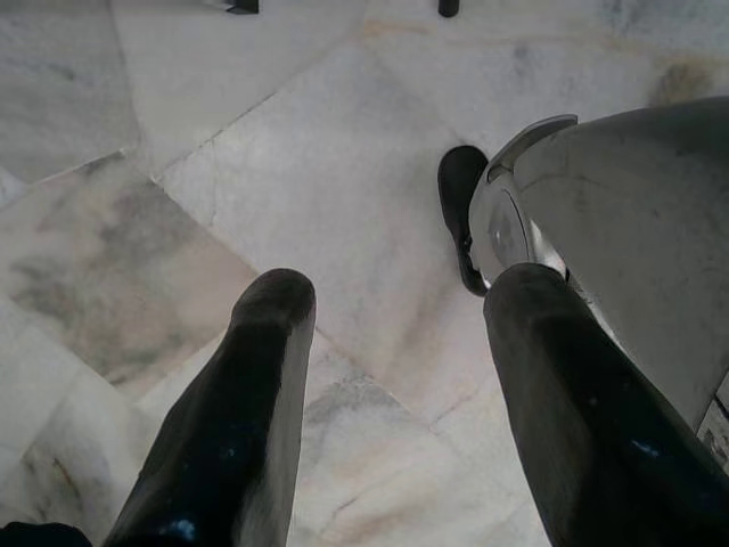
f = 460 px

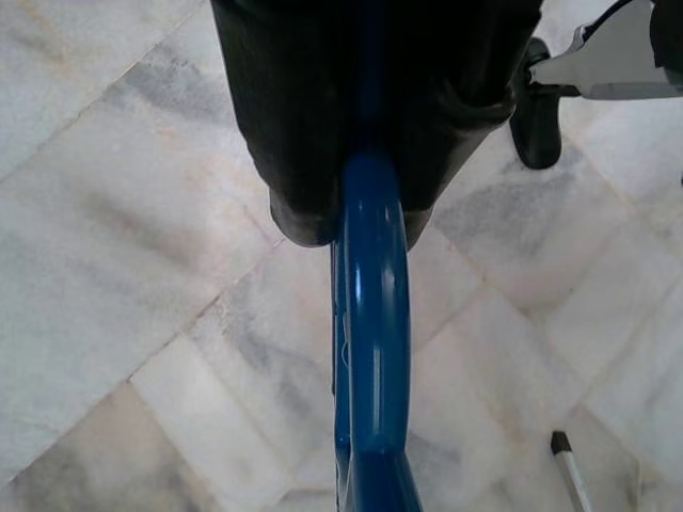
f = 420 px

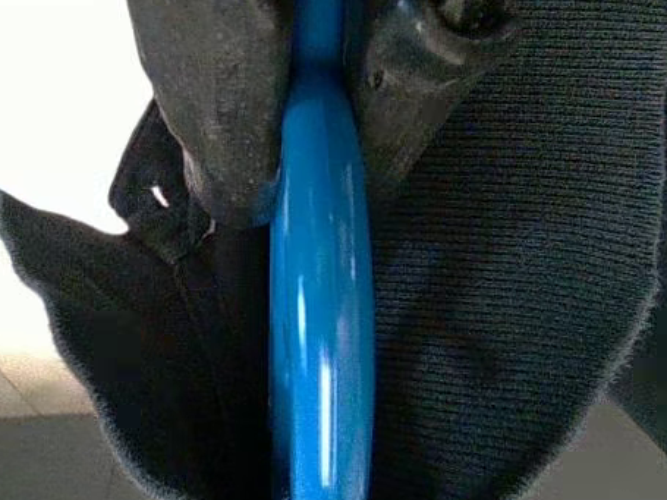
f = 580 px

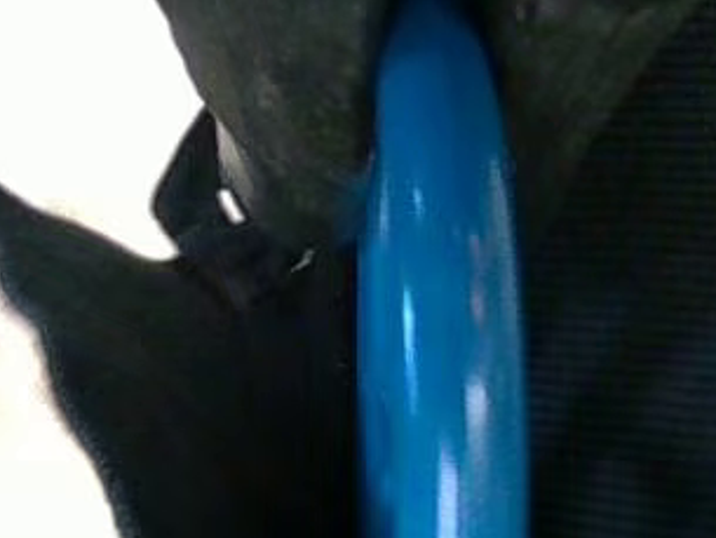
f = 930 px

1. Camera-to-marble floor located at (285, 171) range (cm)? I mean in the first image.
59.7cm
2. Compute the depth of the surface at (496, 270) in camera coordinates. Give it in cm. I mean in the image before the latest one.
9.5cm
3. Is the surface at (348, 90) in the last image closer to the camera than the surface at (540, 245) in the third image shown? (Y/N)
Y
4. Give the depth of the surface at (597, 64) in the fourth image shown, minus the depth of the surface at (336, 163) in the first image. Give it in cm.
-52.7cm
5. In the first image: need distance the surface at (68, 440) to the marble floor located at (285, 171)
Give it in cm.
56.3cm
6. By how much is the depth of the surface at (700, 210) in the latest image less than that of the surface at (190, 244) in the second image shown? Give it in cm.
54.0cm
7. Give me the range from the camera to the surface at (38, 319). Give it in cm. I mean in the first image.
68.1cm
